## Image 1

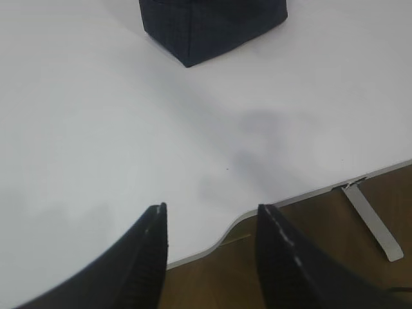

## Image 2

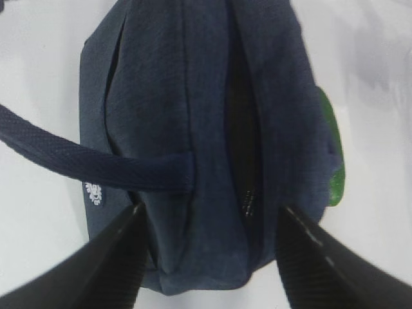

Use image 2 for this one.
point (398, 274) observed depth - 44.1 centimeters
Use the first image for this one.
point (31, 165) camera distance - 44.6 centimeters
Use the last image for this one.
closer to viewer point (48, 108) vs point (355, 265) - point (355, 265)
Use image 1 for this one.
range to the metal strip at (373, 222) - 132.1 centimeters
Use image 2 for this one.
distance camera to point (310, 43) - 46.7 centimeters
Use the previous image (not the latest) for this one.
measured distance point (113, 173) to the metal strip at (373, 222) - 123.7 centimeters
